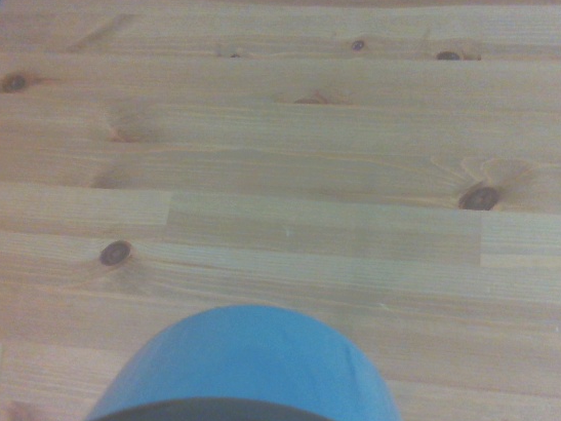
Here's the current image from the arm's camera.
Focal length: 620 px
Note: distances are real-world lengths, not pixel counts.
Query: Report the point-to-point distance between point column 202, row 220 and point column 77, row 128. Use a full sentence.
Result: Between point column 202, row 220 and point column 77, row 128, the distance is 155mm.
Query: Report the point-to-point distance between point column 203, row 199 and point column 541, row 129. Use a full sentence.
Result: Between point column 203, row 199 and point column 541, row 129, the distance is 282mm.
Query: Report the point-to-point distance between point column 165, row 208 and point column 150, row 43. Use a full sentence.
Result: Between point column 165, row 208 and point column 150, row 43, the distance is 174mm.
Query: Is point column 165, row 208 farther from the camera than point column 9, row 46, or is it the other way around? Use a full sentence.
Result: Comparing how far point column 165, row 208 and point column 9, row 46 are from the camera, the farther is point column 9, row 46.
Query: Find the depth of point column 77, row 128. Use a full sentence.
Result: Looking through the camera, point column 77, row 128 is about 574mm away.
